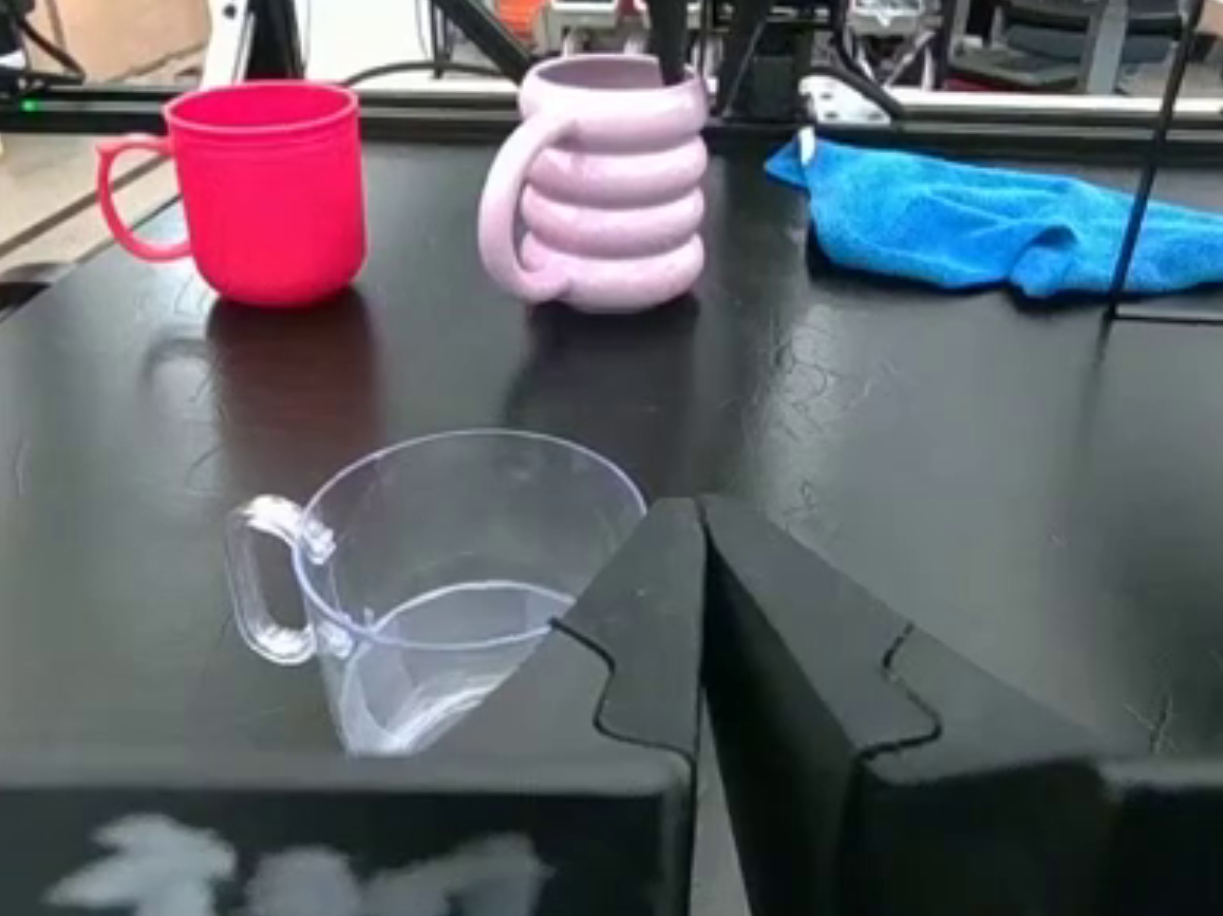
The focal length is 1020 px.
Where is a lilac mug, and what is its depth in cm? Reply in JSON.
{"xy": [600, 166], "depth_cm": 44.2}
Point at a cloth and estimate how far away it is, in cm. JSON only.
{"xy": [952, 226], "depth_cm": 53.4}
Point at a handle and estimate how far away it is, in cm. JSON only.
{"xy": [156, 251], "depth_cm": 49.3}
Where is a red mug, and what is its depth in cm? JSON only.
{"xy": [261, 141], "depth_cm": 44.3}
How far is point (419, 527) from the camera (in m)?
0.240
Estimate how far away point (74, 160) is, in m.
3.622
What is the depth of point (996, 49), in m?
3.282
